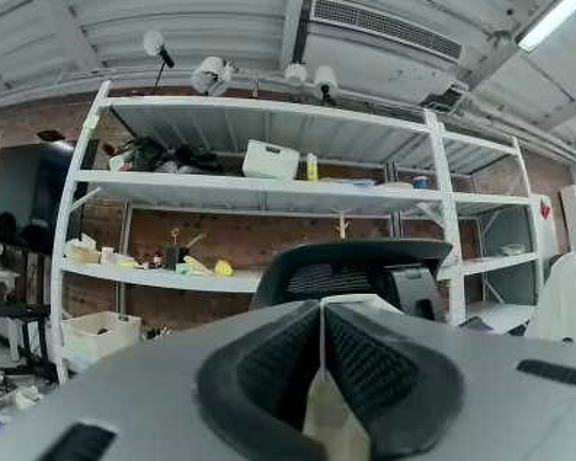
- distance camera the surface at (152, 205)
I need it in m.
- Approximately 1.44 m.
- Could you work out the distance between the white shelf at pixel (274, 186) and the surface at (418, 39)? I need it in m.
- Roughly 1.51 m in a straight line.
